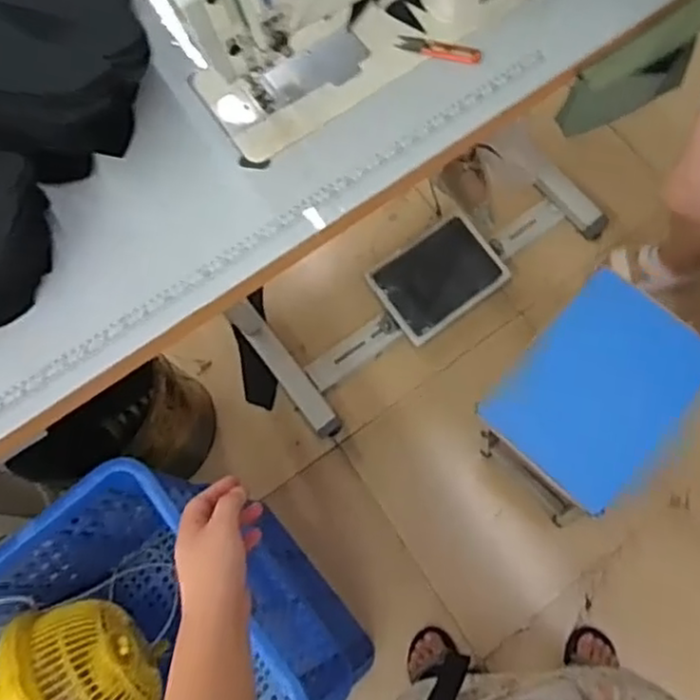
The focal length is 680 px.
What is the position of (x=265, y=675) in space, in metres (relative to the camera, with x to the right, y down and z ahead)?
(-0.089, 0.360, 0.826)

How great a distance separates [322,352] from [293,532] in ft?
1.270

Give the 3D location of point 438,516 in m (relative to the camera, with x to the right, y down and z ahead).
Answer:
(0.187, 0.334, 1.423)

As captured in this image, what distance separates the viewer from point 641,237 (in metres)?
1.454

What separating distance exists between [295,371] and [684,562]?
88.5cm

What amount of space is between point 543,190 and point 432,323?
0.403 meters

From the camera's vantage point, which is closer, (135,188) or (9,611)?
(135,188)

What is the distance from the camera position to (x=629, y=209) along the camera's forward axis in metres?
1.450

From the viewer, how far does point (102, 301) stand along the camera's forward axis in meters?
0.821

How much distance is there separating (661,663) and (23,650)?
107.1 cm

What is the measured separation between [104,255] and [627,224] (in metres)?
1.133

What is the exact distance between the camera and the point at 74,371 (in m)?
0.815

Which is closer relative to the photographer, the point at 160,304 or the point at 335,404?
the point at 160,304

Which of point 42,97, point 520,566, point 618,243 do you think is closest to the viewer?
point 42,97

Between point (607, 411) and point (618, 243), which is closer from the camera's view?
point (607, 411)

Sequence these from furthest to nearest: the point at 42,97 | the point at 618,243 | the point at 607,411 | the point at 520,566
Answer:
the point at 618,243
the point at 520,566
the point at 607,411
the point at 42,97

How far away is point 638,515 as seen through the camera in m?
1.368

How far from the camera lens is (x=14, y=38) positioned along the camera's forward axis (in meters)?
0.812

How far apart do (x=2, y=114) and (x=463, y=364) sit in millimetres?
957

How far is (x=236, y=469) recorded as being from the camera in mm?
1567

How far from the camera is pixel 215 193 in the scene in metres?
0.848

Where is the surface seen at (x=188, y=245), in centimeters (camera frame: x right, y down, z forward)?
(-18.9, -12.8, 83.0)

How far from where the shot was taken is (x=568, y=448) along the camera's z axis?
1.000 metres
